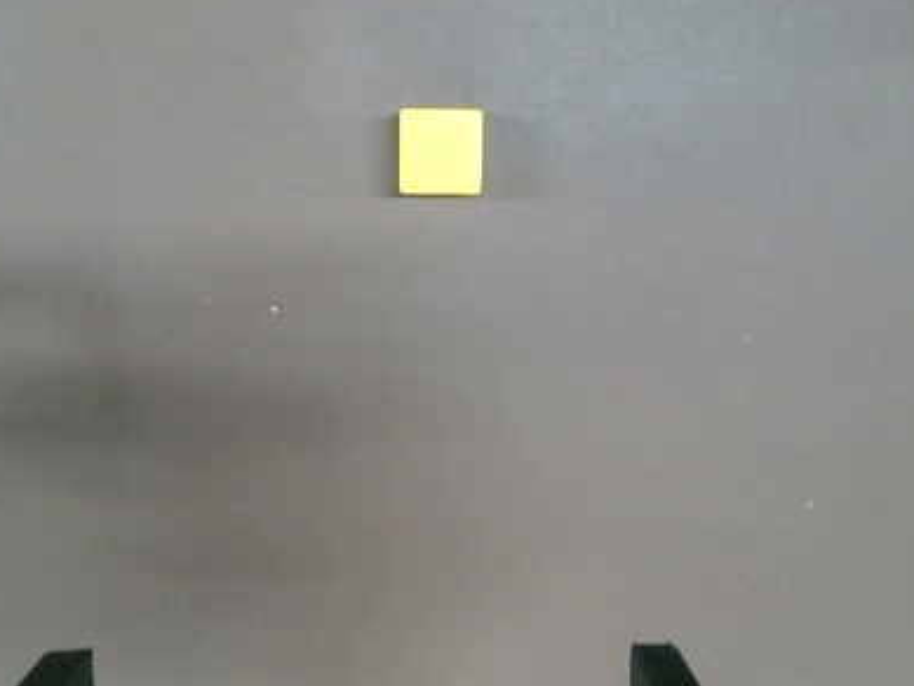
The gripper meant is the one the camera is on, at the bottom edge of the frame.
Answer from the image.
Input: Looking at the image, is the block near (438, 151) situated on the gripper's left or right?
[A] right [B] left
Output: A
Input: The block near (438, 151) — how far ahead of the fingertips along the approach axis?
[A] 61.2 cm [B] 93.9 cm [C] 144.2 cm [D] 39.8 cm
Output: D
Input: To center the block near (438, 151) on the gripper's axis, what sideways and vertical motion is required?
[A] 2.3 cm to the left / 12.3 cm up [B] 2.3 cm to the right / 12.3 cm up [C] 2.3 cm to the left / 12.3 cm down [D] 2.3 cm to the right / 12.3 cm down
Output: B
